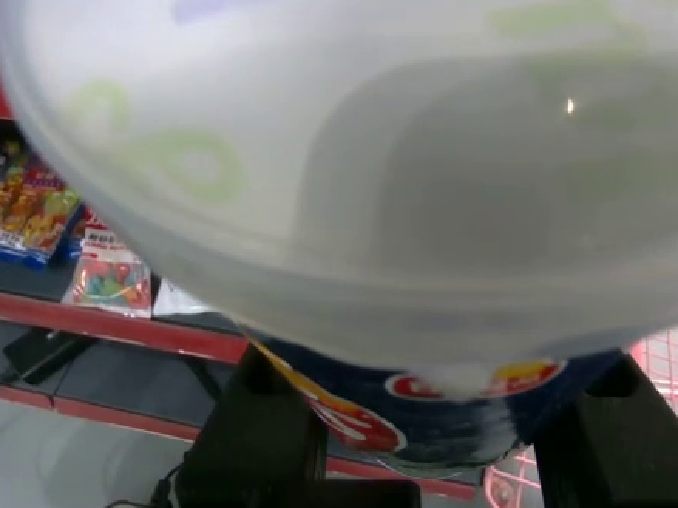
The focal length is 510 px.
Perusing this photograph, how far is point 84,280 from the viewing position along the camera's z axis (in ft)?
2.36

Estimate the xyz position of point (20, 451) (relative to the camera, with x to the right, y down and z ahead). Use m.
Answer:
(-0.669, 0.418, 1.107)

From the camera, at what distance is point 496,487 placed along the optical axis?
897 millimetres

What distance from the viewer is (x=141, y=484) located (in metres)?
1.05

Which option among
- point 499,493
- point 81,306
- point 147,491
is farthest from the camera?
point 147,491

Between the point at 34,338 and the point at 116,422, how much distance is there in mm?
246

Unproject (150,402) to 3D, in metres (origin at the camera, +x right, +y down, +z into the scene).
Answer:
(-0.380, 0.301, 1.047)

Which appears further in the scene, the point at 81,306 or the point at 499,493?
the point at 499,493

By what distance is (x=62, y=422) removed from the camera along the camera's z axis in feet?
3.70

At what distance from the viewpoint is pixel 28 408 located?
3.760 ft

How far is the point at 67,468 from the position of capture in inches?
42.65

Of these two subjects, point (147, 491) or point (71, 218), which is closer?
point (71, 218)

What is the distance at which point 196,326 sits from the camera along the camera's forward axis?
68.7cm

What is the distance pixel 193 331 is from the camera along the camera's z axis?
2.257 feet

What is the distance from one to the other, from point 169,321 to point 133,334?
6.0 cm

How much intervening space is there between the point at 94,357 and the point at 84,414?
0.393ft

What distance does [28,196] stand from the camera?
0.78 metres

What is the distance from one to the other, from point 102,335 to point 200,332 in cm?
15.4

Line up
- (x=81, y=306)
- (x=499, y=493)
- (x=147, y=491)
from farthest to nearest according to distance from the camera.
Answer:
(x=147, y=491) → (x=499, y=493) → (x=81, y=306)

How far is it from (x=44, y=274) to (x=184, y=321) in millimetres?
221

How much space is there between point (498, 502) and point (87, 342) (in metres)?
0.90

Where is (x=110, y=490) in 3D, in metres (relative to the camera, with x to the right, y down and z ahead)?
(-0.465, 0.484, 1.056)
